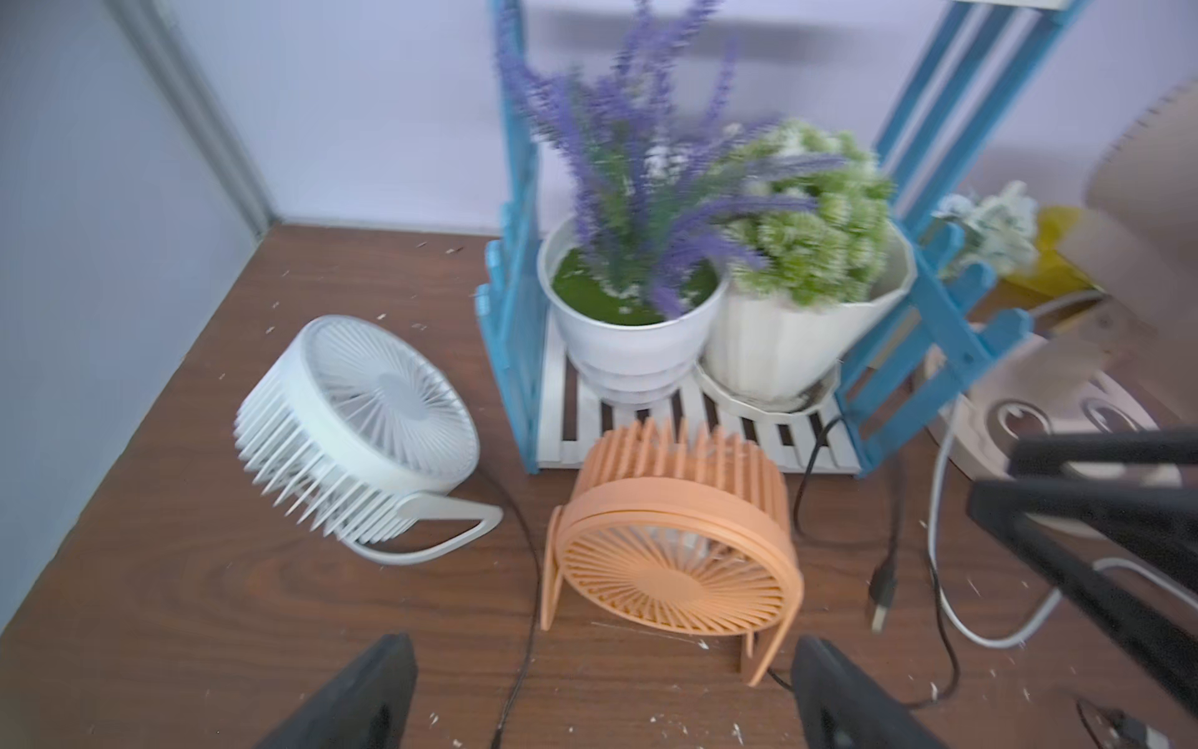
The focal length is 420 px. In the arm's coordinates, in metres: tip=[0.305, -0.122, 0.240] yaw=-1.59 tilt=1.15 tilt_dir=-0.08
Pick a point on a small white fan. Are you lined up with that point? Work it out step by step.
Small white fan: pixel (355, 432)
Where the gripper would land if it went straight down: (550, 710)
Offset right in the picture ≈ -0.119 m
Offset up in the picture ≈ 0.107 m
Picture right, in the arm's axes = (cos(yaw), sin(yaw)) = (cos(-1.59), sin(-1.59)) = (-0.019, -1.000)
Picture up, in the arm's axes = (-sin(yaw), cos(yaw)) = (1.000, -0.019)
Move = offset right * picture right + offset up * picture up = -0.119 * (-0.019, -1.000) + 0.107 * (1.000, -0.019) = (0.109, 0.117) m
Goal = tip + move = (0.305, -0.122) + (0.109, 0.117) = (0.414, -0.005) m
Length of the move = sqrt(0.109^2 + 0.117^2) = 0.160 m
Lined up (within 0.02 m)? 0.160 >= 0.02, so no
